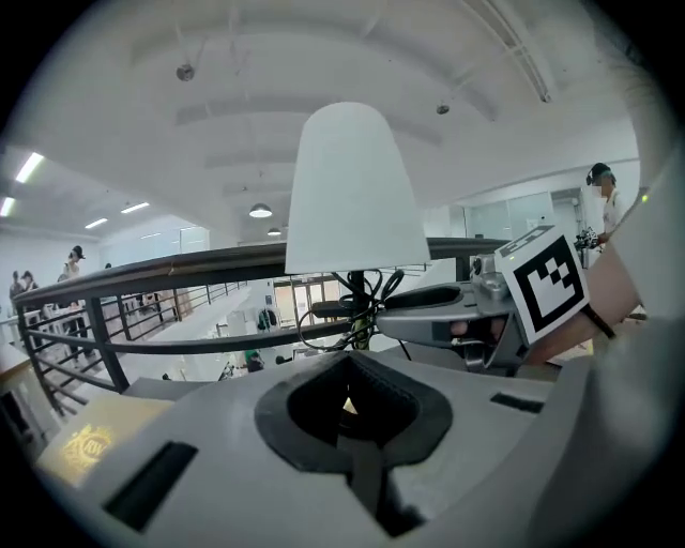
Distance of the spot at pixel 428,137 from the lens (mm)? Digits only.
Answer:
3033
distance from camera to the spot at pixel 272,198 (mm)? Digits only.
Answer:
5423
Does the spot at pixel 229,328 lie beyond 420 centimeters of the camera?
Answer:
Yes.
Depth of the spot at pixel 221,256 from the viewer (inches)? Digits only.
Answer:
12.9
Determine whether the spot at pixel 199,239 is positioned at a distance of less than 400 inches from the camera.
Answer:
Yes.
